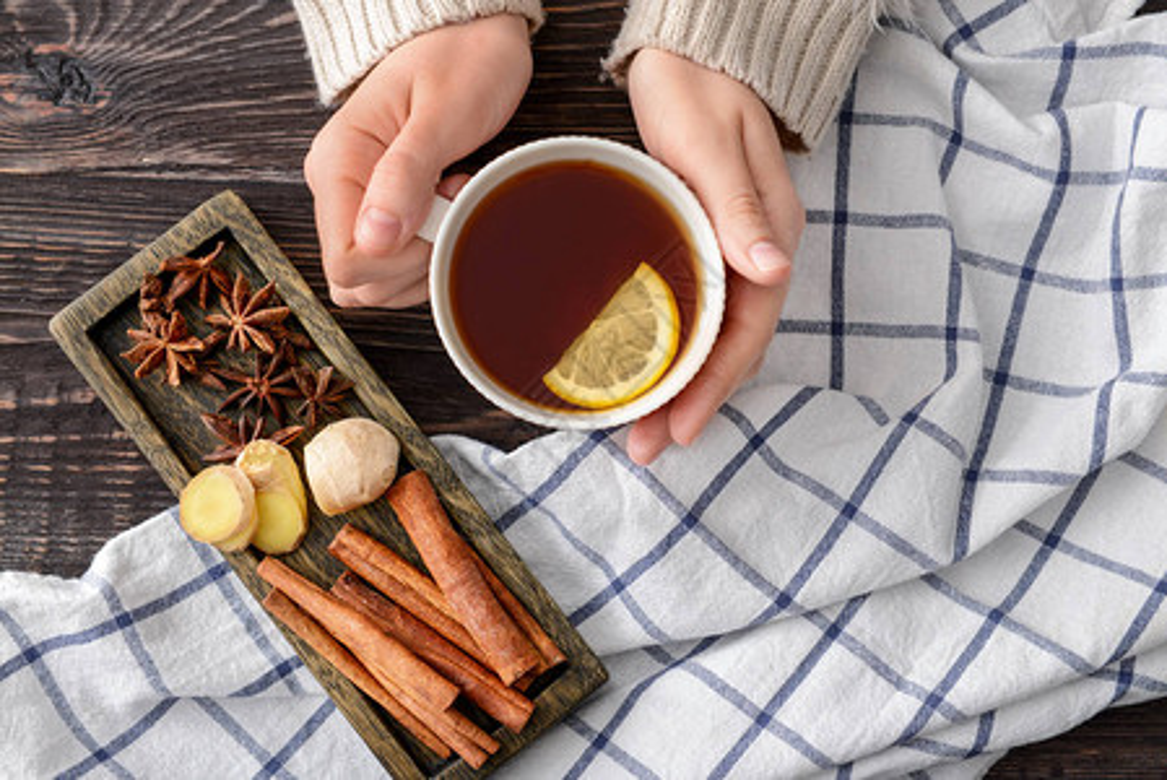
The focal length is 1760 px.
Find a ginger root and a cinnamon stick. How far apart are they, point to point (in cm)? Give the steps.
Ginger root: pixel (274, 497), depth ≈ 64.6 cm
Cinnamon stick: pixel (461, 578), depth ≈ 63.8 cm
Offset in the image plane ≈ 7.5 cm
Depth offset = 64.6 - 63.8 = 0.8 cm
Straight-line distance = √(offset in the image plane² + depth offset²) = √(7.5² + 0.8²) = 7.5 cm
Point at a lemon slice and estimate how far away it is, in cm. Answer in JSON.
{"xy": [622, 347], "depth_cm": 59.7}
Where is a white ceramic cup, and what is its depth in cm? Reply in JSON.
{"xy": [651, 180], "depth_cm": 58.7}
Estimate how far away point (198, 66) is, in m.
0.687
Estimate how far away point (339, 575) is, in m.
0.656
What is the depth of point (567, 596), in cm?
66.1
